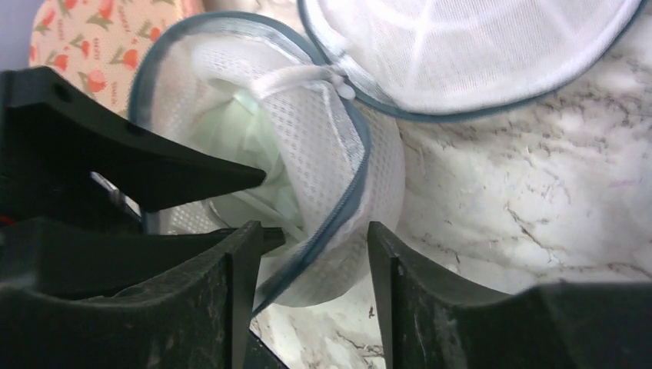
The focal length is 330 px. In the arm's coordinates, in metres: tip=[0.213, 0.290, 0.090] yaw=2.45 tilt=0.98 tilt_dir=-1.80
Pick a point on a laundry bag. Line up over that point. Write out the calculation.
Laundry bag: at (284, 101)
Spot straight below the gripper: (383, 210)
Gap right in the picture ≈ -0.007 m
Gap up in the picture ≈ 0.055 m
Picture right, in the arm's axes = (cos(yaw), sin(yaw)) = (cos(2.45), sin(2.45)) = (-0.770, 0.638)
Picture up, in the arm's axes = (-sin(yaw), cos(yaw)) = (-0.638, -0.770)
Move = gap right * picture right + gap up * picture up = -0.007 * (-0.770, 0.638) + 0.055 * (-0.638, -0.770) = (-0.030, -0.047) m
Goal = tip + move = (0.213, 0.290) + (-0.030, -0.047) = (0.183, 0.243) m
Distance to move = sqrt((-0.030)^2 + (-0.047)^2) = 0.056 m
Lined up before moving (within 0.02 m)? 0.056 >= 0.02, so no
